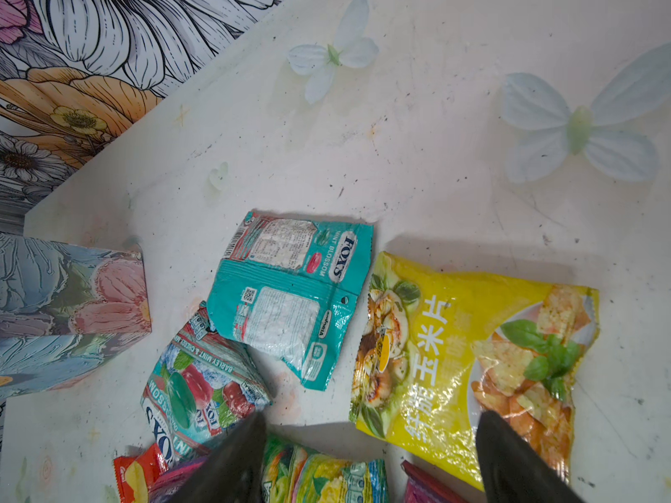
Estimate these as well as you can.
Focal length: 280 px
Which side of the teal packet @ column 292, row 273, left or right, should a spoon go if it must sit between the teal packet @ column 292, row 273 and the snack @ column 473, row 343 in the picture?
=> right
Is the red packet @ column 138, row 472's pixel column index in the image lower than the snack's?
=> yes
Which way, right or left in the camera's view, would the teal packet @ column 292, row 273 move if kicked on the side turned toward the red packet @ column 138, row 472?
=> right
Suppose a haze effect is added that grows stronger toward the bottom of the picture; which of the red packet @ column 138, row 472 or the teal packet @ column 292, row 273 looks hazier?
=> the red packet
If a photographer sorted just the red packet @ column 138, row 472 and the snack into near and far layers, would the snack go in the background or the foreground?
=> the foreground
